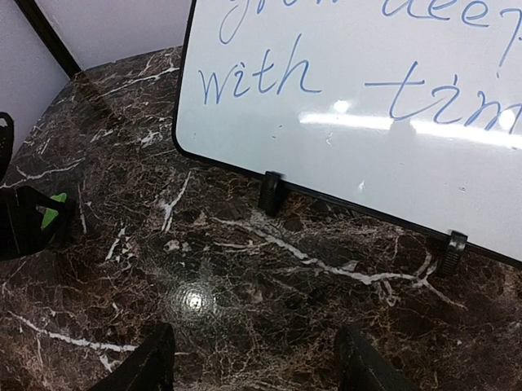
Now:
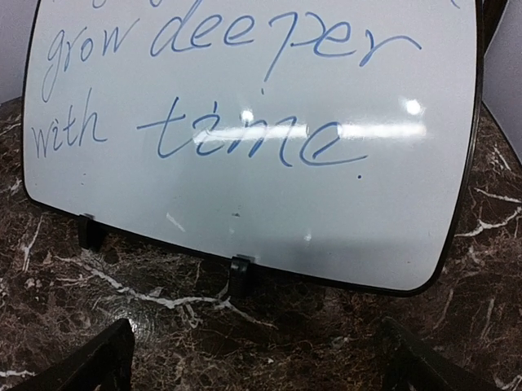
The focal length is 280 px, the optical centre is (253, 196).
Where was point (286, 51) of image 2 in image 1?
[516, 43]
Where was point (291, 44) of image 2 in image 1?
[519, 38]
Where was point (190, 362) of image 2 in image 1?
[384, 343]
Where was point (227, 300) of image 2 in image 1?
[425, 279]
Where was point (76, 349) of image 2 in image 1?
[238, 327]
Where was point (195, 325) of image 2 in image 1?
[392, 303]
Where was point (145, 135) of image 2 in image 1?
[375, 94]
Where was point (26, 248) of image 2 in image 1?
[167, 205]
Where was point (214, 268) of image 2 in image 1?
[412, 244]
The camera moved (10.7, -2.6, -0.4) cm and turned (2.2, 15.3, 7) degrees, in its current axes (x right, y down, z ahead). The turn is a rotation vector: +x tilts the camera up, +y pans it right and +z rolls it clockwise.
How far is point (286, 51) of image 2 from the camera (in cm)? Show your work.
In image 1: (516, 43)
Lens distortion: too large to triangulate
Depth by eye ≈ 16.0 cm
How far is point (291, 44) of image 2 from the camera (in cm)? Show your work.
In image 1: (519, 38)
Lens distortion: too large to triangulate
Depth by eye ≈ 15.8 cm
